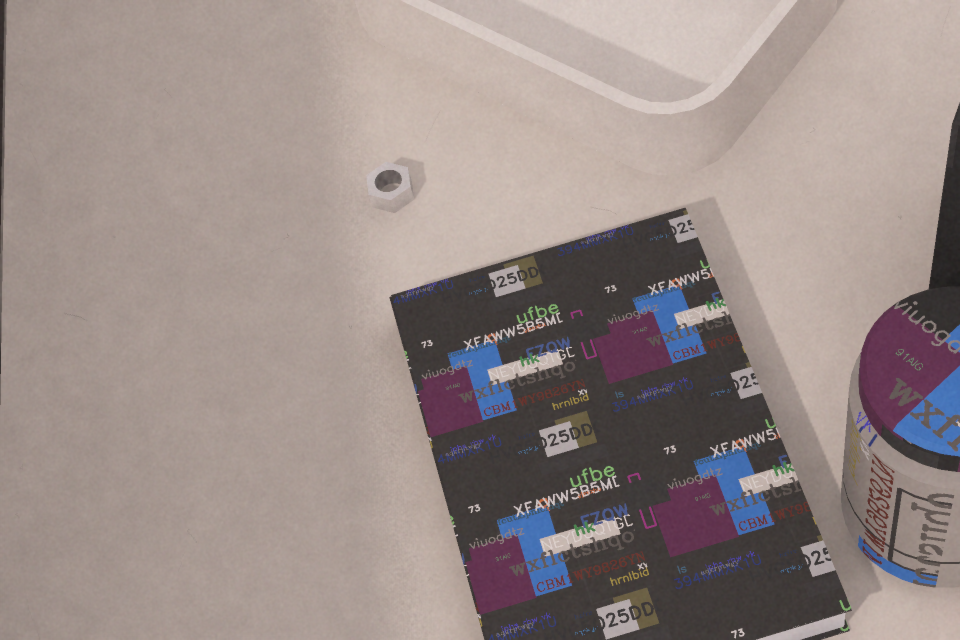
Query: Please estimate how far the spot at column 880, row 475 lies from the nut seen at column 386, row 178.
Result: 29 cm
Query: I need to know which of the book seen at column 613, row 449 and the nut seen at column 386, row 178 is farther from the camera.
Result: The nut
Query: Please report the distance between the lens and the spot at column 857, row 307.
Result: 71 cm
